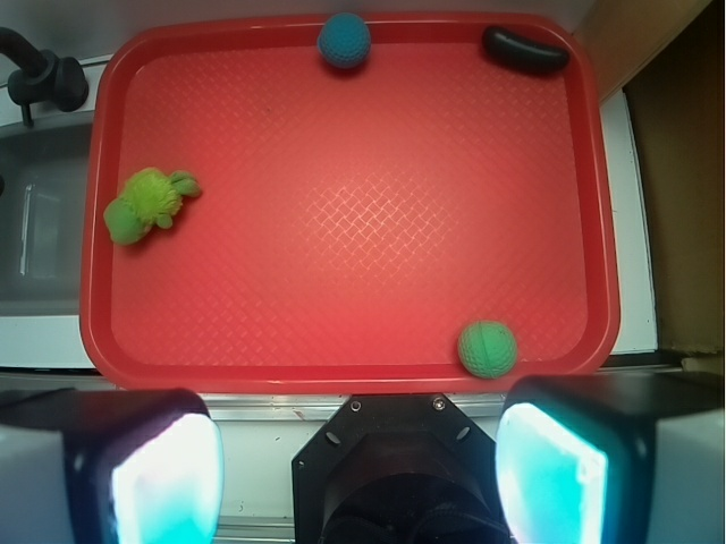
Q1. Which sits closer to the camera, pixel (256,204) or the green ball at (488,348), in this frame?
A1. green ball at (488,348)

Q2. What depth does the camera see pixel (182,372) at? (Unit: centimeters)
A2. 29.0

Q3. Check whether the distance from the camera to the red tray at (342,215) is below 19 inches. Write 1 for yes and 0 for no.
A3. 1

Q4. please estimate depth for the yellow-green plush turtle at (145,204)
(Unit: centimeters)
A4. 28.4

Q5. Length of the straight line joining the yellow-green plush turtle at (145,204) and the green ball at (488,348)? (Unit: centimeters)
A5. 27.7

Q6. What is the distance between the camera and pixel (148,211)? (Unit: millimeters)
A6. 285

